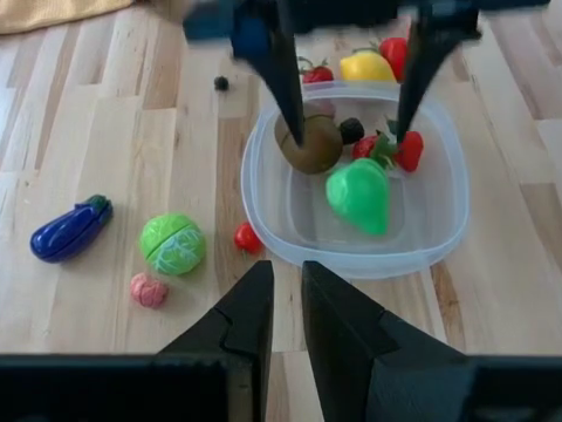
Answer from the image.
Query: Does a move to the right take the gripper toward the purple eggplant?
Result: no
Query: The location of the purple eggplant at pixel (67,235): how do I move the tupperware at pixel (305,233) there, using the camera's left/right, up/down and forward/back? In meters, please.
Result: 0.198m left / 0.001m down / 0.009m back
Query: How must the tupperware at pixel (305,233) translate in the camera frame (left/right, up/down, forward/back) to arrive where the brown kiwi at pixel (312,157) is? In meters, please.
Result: 0.007m right / 0.065m up / 0.004m forward
